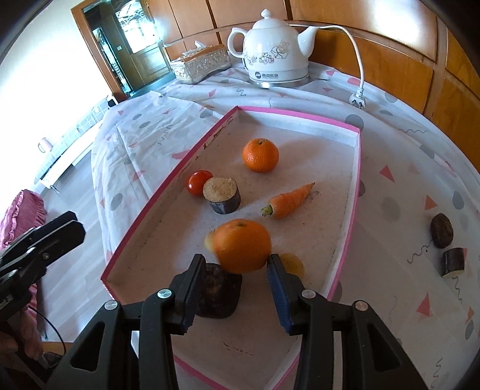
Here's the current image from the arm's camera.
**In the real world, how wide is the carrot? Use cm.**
1.8 centimetres.

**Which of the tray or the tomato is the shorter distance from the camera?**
The tray.

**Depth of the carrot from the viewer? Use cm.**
15.9 centimetres.

